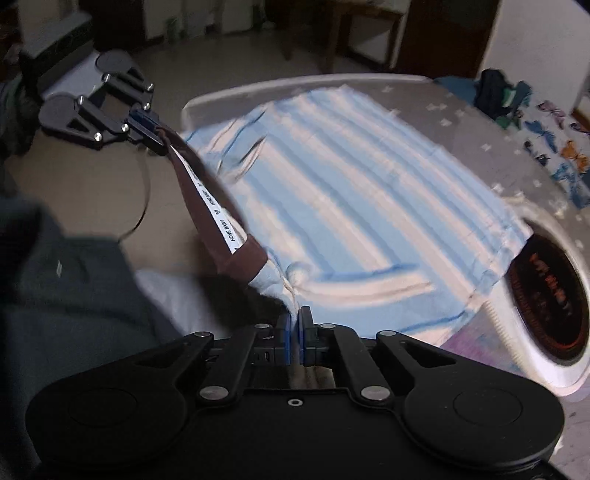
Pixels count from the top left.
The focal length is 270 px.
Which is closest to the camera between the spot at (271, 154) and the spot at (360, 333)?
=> spot at (360, 333)
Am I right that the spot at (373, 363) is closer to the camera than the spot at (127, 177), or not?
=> Yes.
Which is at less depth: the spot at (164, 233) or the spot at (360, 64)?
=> spot at (164, 233)
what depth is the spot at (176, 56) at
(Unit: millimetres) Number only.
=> 2679
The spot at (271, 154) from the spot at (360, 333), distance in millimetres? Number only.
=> 250
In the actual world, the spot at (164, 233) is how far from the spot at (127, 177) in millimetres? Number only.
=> 558
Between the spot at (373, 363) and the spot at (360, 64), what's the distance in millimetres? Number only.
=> 3313
